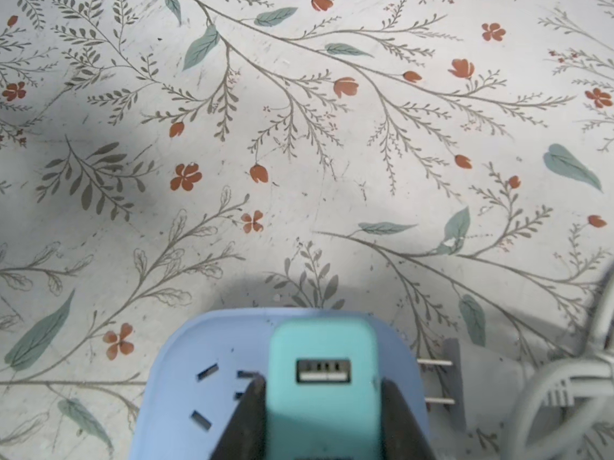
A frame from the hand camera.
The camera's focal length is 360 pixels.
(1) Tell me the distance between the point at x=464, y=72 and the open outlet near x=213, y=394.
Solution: 21.1 centimeters
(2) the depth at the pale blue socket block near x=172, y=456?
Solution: 12.6 centimeters
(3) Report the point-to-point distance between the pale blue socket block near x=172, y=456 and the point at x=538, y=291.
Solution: 16.1 centimeters
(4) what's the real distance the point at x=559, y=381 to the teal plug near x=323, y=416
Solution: 12.6 centimeters
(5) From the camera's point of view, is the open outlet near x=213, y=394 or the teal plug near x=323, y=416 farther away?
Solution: the open outlet
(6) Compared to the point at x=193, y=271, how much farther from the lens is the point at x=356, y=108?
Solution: 2.9 centimeters
